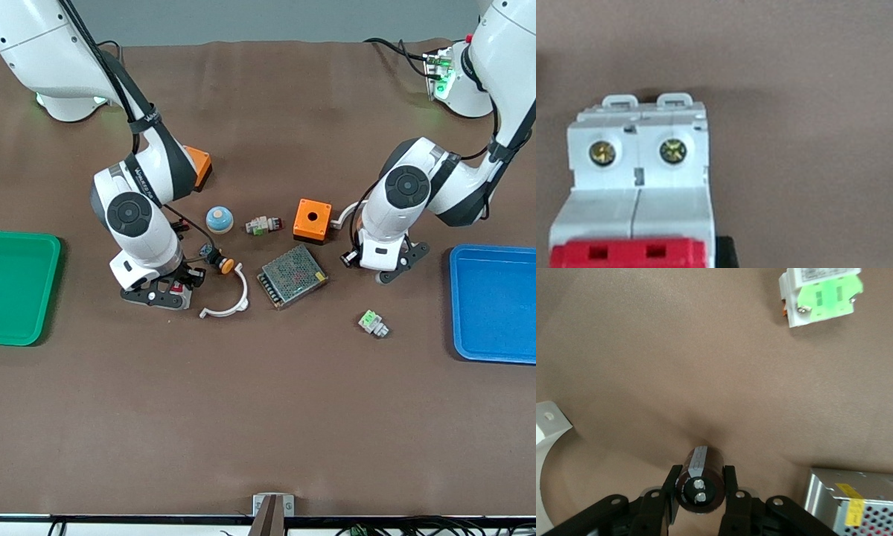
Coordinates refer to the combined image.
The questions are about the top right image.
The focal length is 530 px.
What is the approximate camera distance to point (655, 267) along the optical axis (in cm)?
11.6

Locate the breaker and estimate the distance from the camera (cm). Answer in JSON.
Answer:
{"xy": [634, 241], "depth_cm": 11.8}

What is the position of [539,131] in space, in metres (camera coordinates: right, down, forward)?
(-0.060, -0.001, 0.180)

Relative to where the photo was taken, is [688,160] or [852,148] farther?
[852,148]

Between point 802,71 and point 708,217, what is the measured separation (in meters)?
0.07

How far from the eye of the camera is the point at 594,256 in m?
0.12

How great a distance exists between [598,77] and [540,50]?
0.02m

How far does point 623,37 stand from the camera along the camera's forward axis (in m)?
0.17

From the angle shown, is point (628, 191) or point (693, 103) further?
point (693, 103)

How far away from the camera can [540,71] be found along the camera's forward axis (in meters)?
0.17

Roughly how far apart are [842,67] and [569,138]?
0.304ft

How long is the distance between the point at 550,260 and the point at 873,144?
4.48 inches

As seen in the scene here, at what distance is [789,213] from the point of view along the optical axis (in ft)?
0.62

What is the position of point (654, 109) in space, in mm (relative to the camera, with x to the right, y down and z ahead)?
(-18, -8, 157)

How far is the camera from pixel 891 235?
7.56 inches

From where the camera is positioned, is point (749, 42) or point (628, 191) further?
point (749, 42)

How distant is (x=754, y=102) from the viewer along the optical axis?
0.588 feet

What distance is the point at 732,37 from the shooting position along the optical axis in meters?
0.17
